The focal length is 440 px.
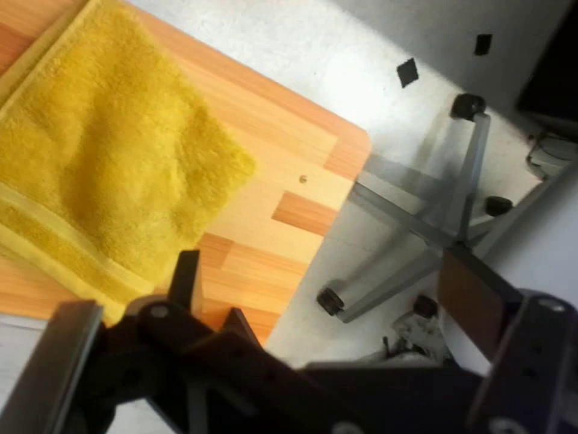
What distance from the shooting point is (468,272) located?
142mm

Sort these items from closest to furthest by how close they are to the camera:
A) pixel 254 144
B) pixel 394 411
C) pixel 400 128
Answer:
1. pixel 394 411
2. pixel 254 144
3. pixel 400 128

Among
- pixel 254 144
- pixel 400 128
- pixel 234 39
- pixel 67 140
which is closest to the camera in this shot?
pixel 67 140

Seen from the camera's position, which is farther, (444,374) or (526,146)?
(526,146)

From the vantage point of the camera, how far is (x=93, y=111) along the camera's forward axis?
27.9 cm

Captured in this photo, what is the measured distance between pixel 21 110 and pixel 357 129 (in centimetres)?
26.2

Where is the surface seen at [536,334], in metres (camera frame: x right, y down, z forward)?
(0.052, 0.025, 0.098)

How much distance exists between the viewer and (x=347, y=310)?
1.41 metres

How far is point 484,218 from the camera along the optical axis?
1369 mm

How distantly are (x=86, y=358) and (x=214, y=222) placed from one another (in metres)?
0.27

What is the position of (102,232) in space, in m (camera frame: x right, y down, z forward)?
(-0.135, 0.011, 0.311)

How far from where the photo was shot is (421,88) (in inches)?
43.28

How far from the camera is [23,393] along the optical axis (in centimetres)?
7.8

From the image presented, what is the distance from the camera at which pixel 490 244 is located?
2.476 ft

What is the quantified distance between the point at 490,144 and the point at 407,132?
29.7cm

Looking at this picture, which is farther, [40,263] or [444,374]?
[40,263]

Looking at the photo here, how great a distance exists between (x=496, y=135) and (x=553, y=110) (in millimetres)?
138

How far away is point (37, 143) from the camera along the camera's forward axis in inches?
10.76

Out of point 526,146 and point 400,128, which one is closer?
point 400,128

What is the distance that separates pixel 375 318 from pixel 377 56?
85.5 centimetres

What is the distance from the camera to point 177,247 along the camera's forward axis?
34.0 centimetres

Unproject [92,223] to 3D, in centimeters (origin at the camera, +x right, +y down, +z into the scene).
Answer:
(-14.1, 0.5, 30.5)

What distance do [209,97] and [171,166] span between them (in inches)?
2.26
